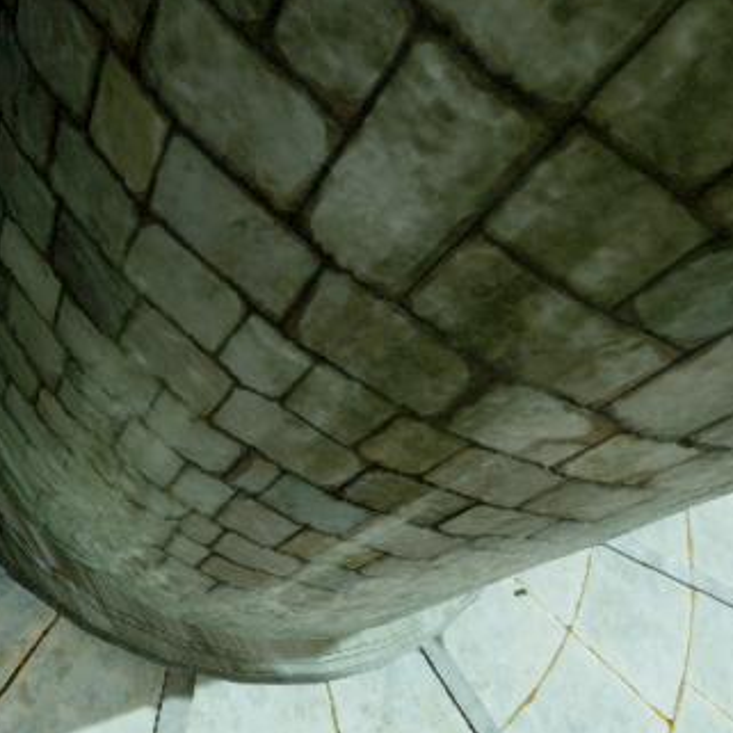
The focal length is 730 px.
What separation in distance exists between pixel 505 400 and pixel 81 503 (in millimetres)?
2954

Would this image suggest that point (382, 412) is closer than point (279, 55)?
No

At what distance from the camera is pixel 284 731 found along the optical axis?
5388mm

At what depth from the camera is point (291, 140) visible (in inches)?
83.7

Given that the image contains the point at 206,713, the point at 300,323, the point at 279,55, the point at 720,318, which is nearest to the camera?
the point at 279,55

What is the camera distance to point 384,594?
14.7 ft

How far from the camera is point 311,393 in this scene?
9.20ft

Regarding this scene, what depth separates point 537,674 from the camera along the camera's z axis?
22.6 ft

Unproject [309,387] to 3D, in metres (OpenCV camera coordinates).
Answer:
(-0.23, 0.09, 2.78)

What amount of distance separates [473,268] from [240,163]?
30.0 inches

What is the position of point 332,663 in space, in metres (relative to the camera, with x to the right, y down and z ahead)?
(-0.29, 2.45, 5.80)

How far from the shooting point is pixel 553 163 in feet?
6.29

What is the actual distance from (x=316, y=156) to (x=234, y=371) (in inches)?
40.3

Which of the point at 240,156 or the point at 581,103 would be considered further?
the point at 240,156

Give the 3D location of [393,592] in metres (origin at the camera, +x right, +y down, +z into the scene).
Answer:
(0.16, 1.41, 4.46)

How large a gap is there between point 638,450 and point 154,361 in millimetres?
1945

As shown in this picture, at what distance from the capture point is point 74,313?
3.19 m

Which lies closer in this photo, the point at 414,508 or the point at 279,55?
the point at 279,55

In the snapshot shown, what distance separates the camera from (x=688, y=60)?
168 centimetres

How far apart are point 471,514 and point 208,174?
1.88m

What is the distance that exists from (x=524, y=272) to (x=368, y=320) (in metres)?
0.53

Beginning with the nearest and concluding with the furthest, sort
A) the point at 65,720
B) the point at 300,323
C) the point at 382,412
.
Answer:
the point at 300,323 < the point at 382,412 < the point at 65,720

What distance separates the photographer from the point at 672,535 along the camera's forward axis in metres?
8.85
